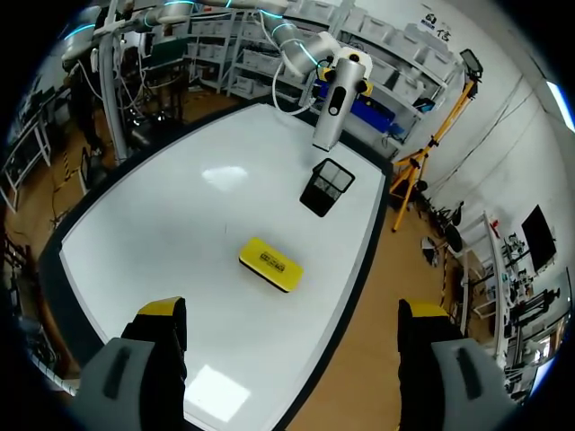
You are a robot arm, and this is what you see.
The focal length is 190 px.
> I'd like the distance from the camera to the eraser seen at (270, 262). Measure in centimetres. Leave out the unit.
30.9
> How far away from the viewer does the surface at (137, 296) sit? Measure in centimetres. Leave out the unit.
22.4
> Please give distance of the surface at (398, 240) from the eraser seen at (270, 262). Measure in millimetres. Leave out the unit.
1702
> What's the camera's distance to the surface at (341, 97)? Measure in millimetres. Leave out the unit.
262
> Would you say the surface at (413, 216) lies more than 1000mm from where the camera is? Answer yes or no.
yes
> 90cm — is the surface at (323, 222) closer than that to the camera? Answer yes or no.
yes
